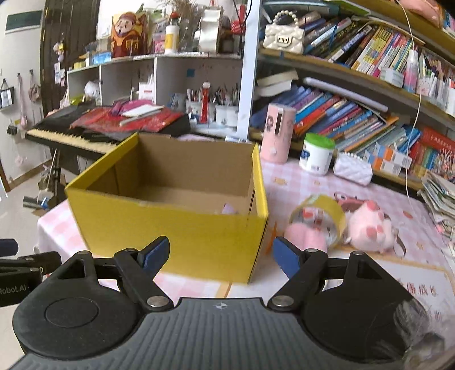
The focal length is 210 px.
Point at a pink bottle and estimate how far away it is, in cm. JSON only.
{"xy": [280, 120], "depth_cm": 52.7}
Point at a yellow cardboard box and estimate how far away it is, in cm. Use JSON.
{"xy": [157, 185], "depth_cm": 43.5}
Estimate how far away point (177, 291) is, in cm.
24.0
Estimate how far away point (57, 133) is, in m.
0.708
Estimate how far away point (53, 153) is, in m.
1.884
